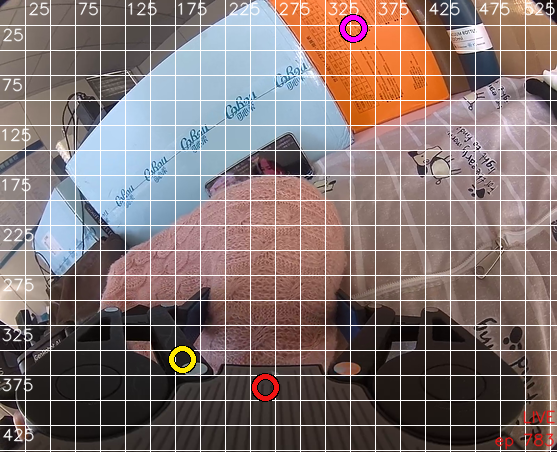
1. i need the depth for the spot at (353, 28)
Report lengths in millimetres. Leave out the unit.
303
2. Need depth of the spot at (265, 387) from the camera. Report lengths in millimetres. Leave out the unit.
51
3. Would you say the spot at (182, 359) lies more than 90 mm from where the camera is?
Nope.
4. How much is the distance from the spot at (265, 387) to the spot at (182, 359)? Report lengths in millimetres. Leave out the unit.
25
